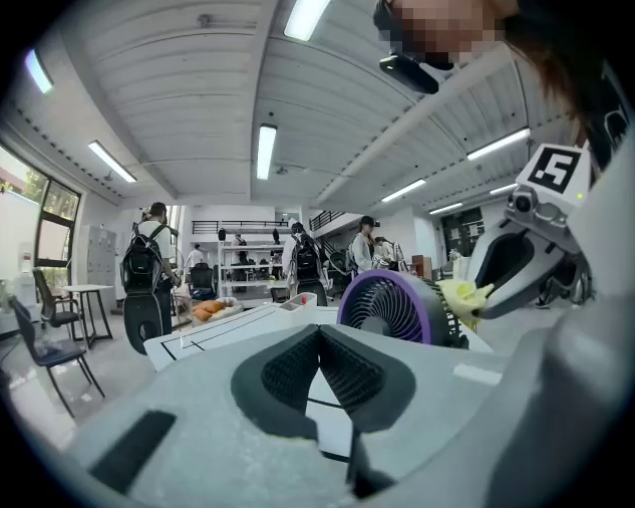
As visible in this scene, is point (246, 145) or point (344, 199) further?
point (344, 199)

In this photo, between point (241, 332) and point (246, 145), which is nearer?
point (241, 332)

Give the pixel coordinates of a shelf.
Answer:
(233, 263)

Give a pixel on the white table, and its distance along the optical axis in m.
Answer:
[229,334], 0.392 m

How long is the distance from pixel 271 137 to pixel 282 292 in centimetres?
239.6

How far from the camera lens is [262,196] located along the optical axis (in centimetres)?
367.6

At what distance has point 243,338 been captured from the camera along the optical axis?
1.231 feet

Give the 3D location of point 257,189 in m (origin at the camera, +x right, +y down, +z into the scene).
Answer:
(-1.470, -1.574, 3.369)

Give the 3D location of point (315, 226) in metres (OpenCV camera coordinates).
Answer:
(-0.084, -1.151, 6.208)

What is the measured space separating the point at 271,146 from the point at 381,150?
1731 millimetres

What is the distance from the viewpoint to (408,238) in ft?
14.558

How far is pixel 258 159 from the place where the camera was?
187.0cm

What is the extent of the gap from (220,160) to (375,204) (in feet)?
14.519

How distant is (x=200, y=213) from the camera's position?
203.72 inches

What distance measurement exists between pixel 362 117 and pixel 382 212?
3.842 m

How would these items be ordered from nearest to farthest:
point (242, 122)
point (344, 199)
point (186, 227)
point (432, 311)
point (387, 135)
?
point (432, 311), point (242, 122), point (387, 135), point (344, 199), point (186, 227)

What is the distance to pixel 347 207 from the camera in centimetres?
461.1

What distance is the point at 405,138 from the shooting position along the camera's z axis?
191.6 centimetres

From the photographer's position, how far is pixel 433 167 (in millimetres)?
2584
